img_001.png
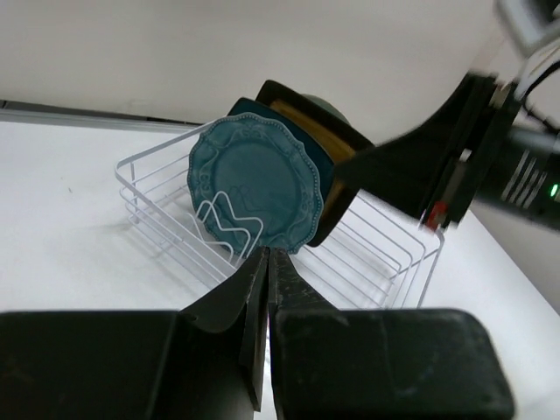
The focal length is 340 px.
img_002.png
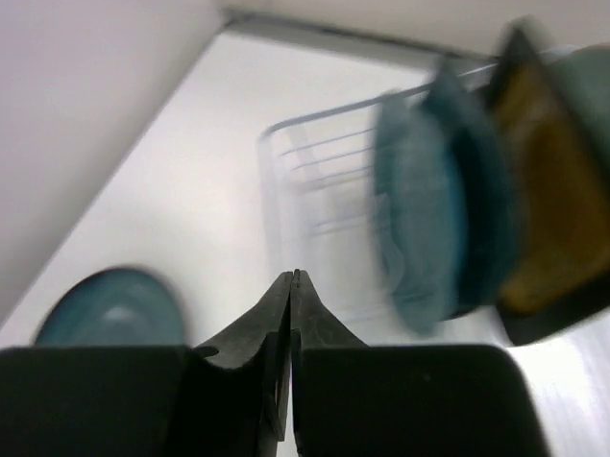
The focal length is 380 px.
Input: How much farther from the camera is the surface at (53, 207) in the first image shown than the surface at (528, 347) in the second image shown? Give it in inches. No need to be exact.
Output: 4 inches
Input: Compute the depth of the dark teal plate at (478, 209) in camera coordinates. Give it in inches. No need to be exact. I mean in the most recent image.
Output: 9 inches
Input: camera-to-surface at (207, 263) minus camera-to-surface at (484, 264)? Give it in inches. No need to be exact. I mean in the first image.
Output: -9 inches
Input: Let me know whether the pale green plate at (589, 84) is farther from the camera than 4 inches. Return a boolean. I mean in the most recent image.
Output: True
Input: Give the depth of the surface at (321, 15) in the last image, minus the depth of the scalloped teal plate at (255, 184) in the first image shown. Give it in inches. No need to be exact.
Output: 6 inches
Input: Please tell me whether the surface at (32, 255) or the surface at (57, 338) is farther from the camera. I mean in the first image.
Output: The surface at (32, 255)
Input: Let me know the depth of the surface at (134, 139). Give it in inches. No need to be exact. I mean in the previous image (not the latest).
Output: 24 inches
